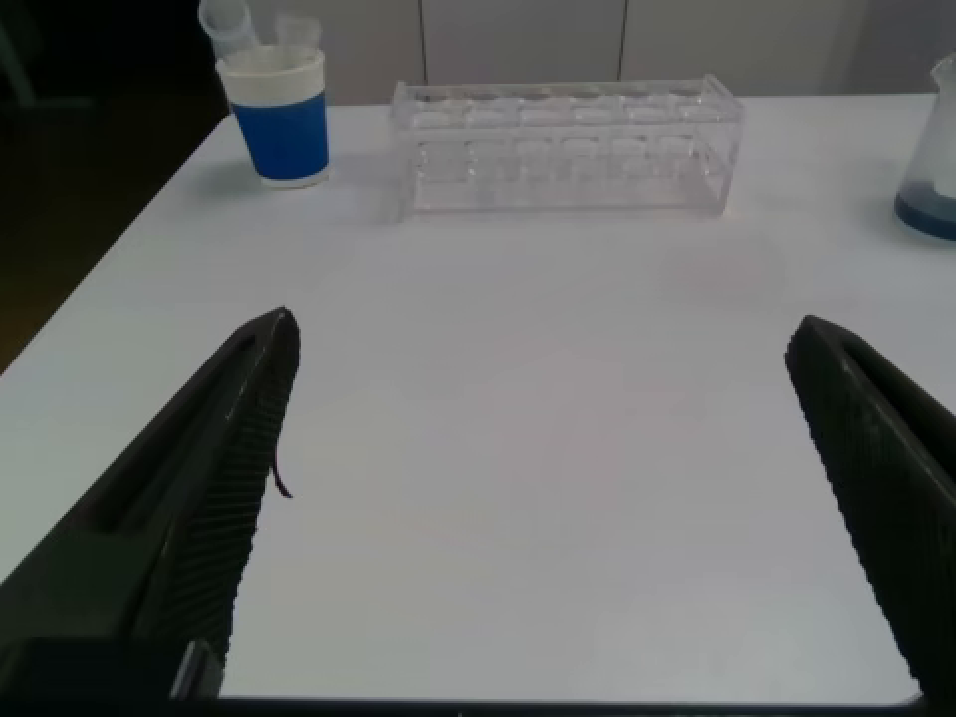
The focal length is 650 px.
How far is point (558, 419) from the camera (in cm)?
31.2
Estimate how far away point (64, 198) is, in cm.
224.3
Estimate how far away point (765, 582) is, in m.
0.24
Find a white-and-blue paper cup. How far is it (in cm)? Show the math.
Pixel: (275, 96)
Edges: (270, 46), (276, 185)
Size in pixels = sqrt((276 - 270)^2 + (185 - 46)^2) = 139 px
Real size ≈ 10.0 cm
Depth = focal length * real size / size in pixels = 650 * 10.0 / 139 = 46.8 cm
